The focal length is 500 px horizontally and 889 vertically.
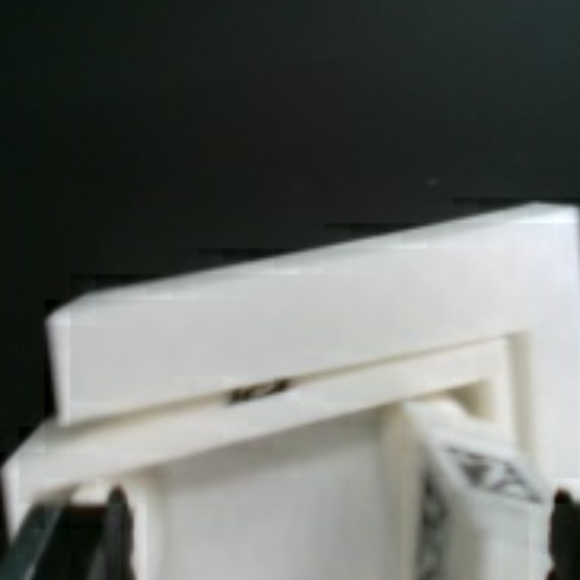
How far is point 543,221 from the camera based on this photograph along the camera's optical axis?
16.1cm

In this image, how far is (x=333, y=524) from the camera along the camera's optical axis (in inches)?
7.60

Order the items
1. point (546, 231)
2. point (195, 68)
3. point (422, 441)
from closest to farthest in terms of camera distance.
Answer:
point (422, 441)
point (546, 231)
point (195, 68)

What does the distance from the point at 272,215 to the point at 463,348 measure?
0.240ft

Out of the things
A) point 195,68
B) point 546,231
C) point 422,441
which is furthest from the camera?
point 195,68

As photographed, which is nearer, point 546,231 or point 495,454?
point 495,454

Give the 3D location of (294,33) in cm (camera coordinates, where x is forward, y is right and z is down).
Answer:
(18.4, 0.2, -5.3)

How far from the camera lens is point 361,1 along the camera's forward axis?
0.602 feet

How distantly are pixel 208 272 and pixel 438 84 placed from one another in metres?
0.093

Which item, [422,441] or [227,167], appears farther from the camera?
[227,167]

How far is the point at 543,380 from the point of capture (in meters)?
0.164

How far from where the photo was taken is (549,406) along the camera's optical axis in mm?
164

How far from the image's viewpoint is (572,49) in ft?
0.602

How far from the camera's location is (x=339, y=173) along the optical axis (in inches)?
7.37

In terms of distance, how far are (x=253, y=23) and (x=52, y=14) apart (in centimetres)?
7.2

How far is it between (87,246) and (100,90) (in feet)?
0.107

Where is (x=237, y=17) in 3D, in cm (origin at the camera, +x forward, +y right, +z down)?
(18.4, -1.9, -5.6)

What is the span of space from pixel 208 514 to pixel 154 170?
75 millimetres

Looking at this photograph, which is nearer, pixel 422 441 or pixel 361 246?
pixel 422 441

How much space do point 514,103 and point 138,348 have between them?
143 millimetres

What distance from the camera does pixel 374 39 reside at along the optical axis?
0.184 m

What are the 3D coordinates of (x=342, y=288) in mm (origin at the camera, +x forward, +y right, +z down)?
(162, 17, 0)

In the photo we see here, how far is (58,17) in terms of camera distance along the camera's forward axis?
0.604ft
